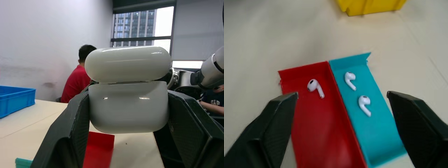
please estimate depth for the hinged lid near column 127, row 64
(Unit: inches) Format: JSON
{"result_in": 3.1}

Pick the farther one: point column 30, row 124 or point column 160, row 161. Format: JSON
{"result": "point column 30, row 124"}

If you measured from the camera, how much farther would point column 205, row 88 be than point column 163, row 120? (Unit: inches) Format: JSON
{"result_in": 10.0}

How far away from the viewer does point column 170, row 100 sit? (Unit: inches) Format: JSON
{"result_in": 3.4}

